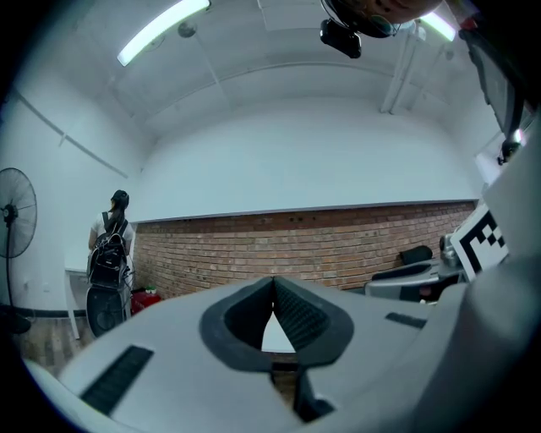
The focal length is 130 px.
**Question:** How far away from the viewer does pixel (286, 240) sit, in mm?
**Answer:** 1011 mm

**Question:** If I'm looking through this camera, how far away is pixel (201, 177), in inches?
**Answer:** 46.6 in

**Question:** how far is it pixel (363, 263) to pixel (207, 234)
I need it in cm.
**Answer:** 138.9 cm

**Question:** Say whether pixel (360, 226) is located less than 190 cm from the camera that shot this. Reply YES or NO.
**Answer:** YES

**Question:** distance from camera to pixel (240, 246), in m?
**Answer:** 1.061 m

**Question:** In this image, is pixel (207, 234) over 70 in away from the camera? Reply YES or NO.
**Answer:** NO

